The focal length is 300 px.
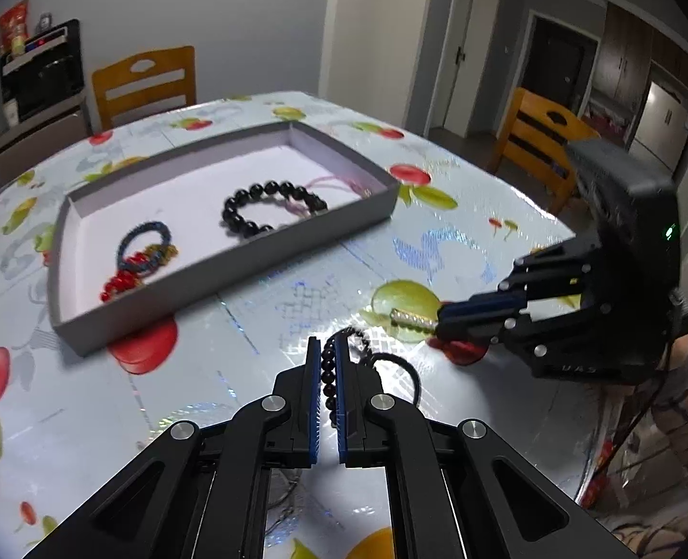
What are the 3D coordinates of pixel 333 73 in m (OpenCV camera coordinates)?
(-0.047, -1.293, 1.527)

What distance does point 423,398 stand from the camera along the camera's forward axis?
159mm

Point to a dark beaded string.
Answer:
(329, 378)

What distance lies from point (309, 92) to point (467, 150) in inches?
73.72

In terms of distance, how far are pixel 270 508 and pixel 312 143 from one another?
34.7 cm

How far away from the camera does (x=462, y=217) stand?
296 millimetres

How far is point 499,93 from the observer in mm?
2883

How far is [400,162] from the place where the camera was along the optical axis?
36.8cm

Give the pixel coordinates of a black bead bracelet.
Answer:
(272, 208)

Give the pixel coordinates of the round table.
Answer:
(89, 412)

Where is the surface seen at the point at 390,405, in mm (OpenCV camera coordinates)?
(13, 35, 77)

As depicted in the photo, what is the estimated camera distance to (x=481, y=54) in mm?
2228

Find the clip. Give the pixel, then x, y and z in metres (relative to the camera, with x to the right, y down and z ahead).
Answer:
(413, 320), at (0.047, 0.027, 0.193)

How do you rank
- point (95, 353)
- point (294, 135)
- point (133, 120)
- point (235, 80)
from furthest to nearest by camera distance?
point (235, 80) > point (133, 120) > point (294, 135) > point (95, 353)

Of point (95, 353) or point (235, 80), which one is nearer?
point (95, 353)

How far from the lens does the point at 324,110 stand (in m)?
0.506

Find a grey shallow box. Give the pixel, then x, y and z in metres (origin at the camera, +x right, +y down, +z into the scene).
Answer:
(233, 263), at (-0.071, -0.010, 0.181)

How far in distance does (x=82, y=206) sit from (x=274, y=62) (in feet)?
4.769

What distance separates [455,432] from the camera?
2.79 inches

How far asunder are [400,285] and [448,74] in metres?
3.330

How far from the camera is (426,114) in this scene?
2.349m

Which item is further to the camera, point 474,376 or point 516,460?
point 474,376
